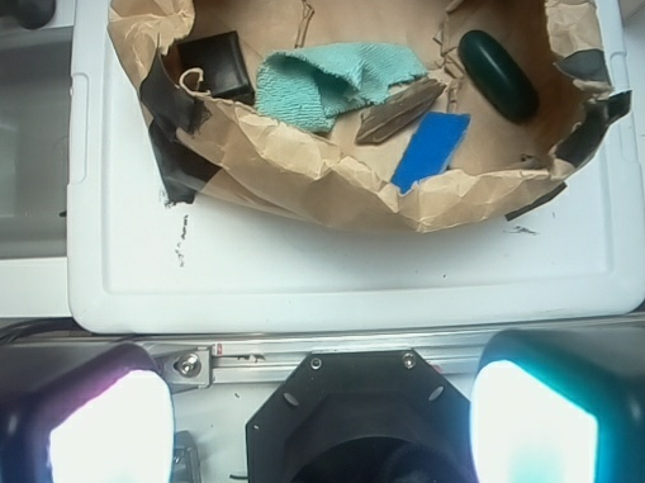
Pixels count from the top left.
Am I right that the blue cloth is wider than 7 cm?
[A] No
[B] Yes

[A] No

